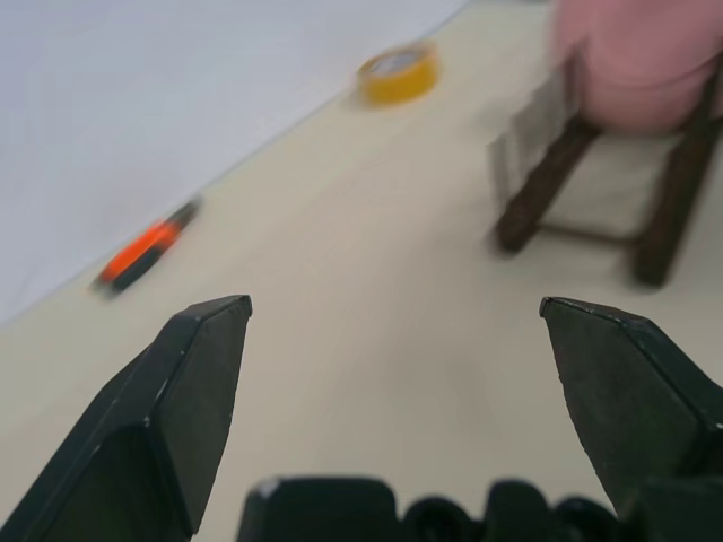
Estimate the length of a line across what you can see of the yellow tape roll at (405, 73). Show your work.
Physical size ≈ 10.8 cm
Edges: (359, 85), (438, 65)
Apparent size = √((438 - 359)² + (85 - 65)²) = 81 px
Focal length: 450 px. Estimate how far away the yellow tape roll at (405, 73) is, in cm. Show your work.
Distance from the camera = focal length · physical size / apparent size = 450 · 10.8 / 81 = 60.0 cm
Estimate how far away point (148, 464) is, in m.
0.06
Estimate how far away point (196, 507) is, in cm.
6.8
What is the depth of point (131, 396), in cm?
6.2
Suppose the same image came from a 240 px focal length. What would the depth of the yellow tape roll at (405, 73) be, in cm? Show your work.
Distance from the camera = focal length · physical size / apparent size = 240 · 10.8 / 81 = 32.0 cm
